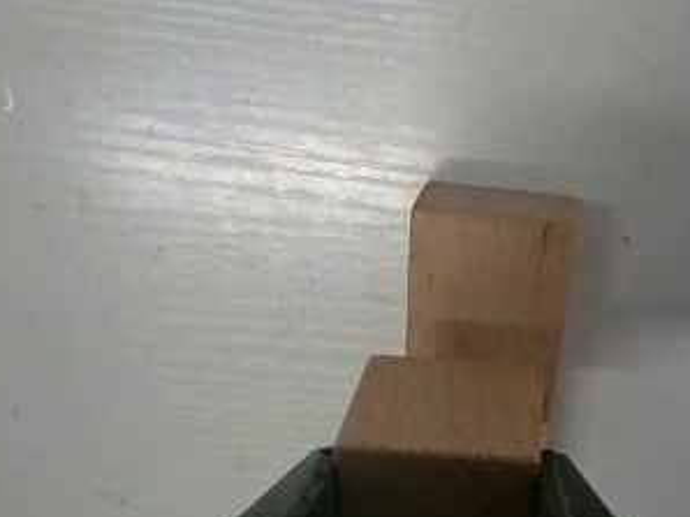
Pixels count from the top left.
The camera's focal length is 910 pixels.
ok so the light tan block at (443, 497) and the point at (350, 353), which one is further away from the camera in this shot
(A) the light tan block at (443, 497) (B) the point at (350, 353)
B
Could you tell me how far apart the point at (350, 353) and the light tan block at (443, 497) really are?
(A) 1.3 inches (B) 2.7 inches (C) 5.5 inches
B
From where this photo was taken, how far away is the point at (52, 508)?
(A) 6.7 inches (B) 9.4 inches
B
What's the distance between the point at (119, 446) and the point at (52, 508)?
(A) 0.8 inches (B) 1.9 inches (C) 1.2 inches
C
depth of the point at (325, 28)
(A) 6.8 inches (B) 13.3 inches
A
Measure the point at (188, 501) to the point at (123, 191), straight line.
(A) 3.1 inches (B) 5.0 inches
A
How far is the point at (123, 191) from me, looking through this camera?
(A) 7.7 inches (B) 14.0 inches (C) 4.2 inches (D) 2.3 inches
A
